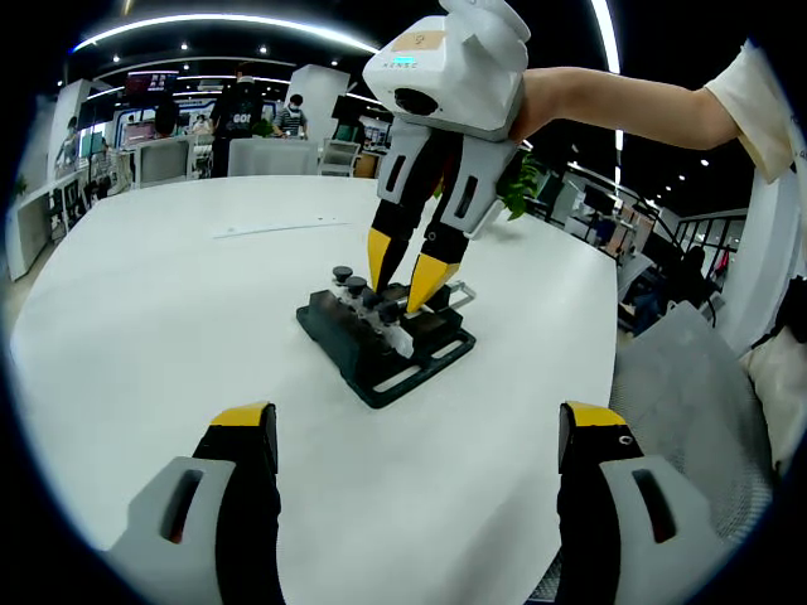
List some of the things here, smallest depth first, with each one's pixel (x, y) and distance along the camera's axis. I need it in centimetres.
- gray mesh chair: [257, 156]; 89.8 cm
- green potted plant: [262, 129]; 204.4 cm
- gray mesh chair: [338, 158]; 286.3 cm
- computer monitor: [346, 109]; 318.3 cm
- computer monitor: [594, 198]; 386.3 cm

